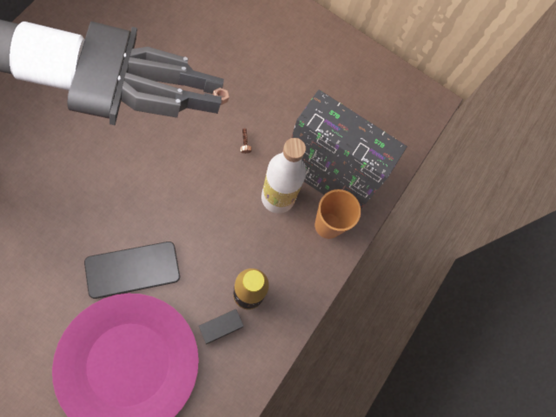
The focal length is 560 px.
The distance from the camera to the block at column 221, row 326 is 91.1 centimeters.
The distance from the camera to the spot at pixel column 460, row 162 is 187.9 centimeters.
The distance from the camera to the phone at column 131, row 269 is 93.9 centimeters.
